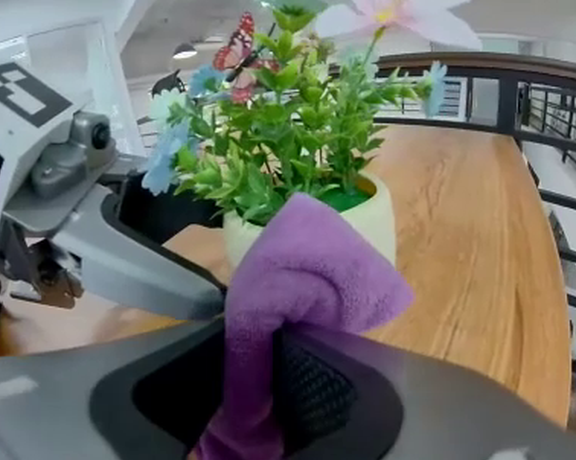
1. What's the distance to the point at 191,281 from the camera position? (Unit: centimetres)
10.2 centimeters
2. What's the distance to the point at 432,194 from the camera position? (Unit: centimetres)
28.6 centimeters
3. What's the distance to the point at 255,361 from the camera position? (Unit: centimetres)
9.6 centimeters
4. What's the distance to the point at 157,349 from the camera position? (Unit: centimetres)
6.5 centimeters
5. What's the distance to the point at 279,311 from the camera position? (Unit: centimetres)
9.8 centimeters
6. What's the distance to the point at 61,174 from the camera position? (Unit: centimetres)
8.3 centimeters
7. camera to the point at 235,402 distance pls
(Unit: centimetres)
9.9 centimeters
